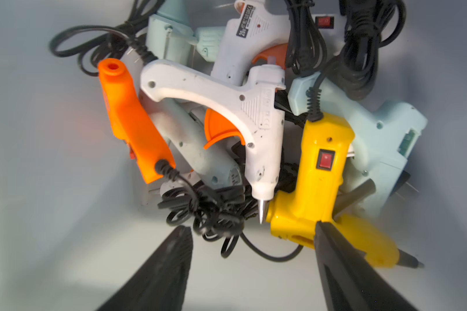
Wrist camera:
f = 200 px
### Zoomed in at the top of this image and scrolling down, which of the red switch at x=325, y=157 or the white glue gun at x=244, y=103 comes into view first?
the white glue gun

### If the robot collected items in top-down order as shown in the photo, which of the white glue gun at x=244, y=103 or the red switch at x=325, y=157 would be collected later?
the red switch

### Moving the center of a region of interest from the red switch at x=325, y=157 over to the white glue gun at x=244, y=103, is the horizontal move to the right or left?
left

### Sweeping across the picture rightward, which of the red switch at x=325, y=157 or the white glue gun at x=244, y=103 gets touched last?
the red switch

